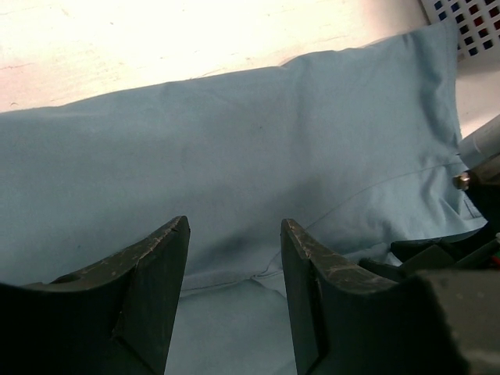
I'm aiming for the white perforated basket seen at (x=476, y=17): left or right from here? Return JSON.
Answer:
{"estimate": "right"}
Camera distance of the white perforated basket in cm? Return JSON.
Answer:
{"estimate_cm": 25.3}
